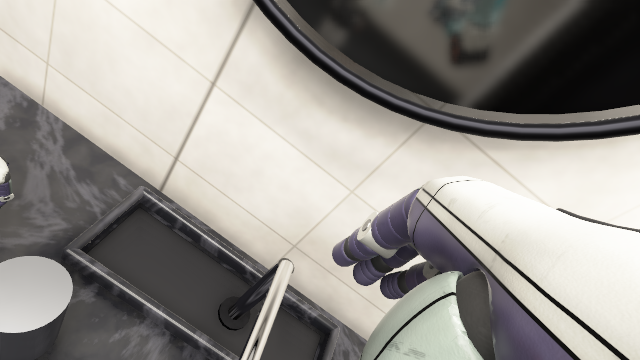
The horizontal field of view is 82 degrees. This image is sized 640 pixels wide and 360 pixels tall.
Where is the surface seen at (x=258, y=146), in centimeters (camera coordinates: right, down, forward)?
(-11.9, -6.5, 71.4)

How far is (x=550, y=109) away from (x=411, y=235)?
17.47 inches

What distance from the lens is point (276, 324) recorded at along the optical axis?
70.9 centimetres

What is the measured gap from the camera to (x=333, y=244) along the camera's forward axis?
79.8cm

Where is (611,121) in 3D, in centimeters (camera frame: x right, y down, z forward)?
(34.3, -6.9, 43.5)

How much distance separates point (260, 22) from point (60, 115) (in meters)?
0.567

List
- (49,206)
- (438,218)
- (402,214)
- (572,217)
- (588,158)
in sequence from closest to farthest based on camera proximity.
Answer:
(572,217), (438,218), (402,214), (588,158), (49,206)

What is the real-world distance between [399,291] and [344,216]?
0.550 metres

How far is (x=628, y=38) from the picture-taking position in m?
0.398

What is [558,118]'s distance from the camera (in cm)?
52.4

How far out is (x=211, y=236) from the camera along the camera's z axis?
27.73 inches

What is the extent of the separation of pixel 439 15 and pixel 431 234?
41.3 centimetres

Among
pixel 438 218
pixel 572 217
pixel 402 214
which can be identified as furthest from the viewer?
pixel 402 214

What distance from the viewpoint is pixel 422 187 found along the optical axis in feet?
0.422

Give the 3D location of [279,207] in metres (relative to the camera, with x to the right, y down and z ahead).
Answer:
(-0.086, 0.058, 0.787)

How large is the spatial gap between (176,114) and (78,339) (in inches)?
16.39

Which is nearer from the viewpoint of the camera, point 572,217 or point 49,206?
point 572,217

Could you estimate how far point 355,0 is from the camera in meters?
0.460

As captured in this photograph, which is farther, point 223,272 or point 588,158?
point 223,272

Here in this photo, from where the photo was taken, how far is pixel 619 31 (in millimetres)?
397

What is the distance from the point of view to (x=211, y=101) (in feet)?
2.263

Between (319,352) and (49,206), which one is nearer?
(49,206)

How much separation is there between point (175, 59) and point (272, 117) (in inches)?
7.95
